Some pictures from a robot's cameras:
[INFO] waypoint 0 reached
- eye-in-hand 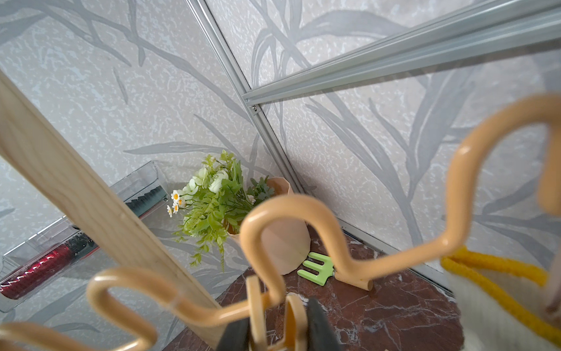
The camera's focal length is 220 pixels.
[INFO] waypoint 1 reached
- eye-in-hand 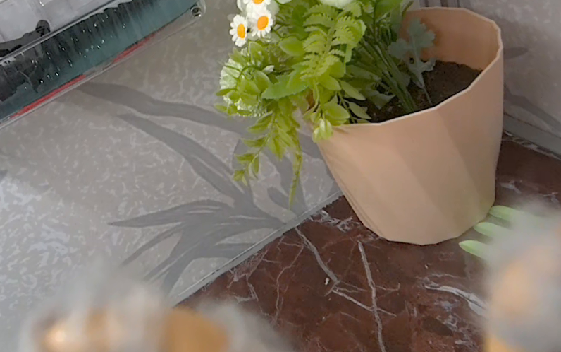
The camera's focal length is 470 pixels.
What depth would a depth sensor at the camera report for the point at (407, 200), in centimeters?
51.6 centimetres
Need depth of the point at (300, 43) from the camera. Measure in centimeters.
39.7 centimetres
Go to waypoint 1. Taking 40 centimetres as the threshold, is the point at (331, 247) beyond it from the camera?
Yes
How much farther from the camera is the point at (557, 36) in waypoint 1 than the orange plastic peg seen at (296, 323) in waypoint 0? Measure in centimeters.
49.6 centimetres
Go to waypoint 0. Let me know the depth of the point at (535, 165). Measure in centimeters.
22.3 centimetres
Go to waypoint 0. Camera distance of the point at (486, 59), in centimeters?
20.7 centimetres
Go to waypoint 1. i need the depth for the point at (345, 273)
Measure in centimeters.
58.0 centimetres
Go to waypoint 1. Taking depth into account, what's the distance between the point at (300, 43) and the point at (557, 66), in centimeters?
34.6 centimetres
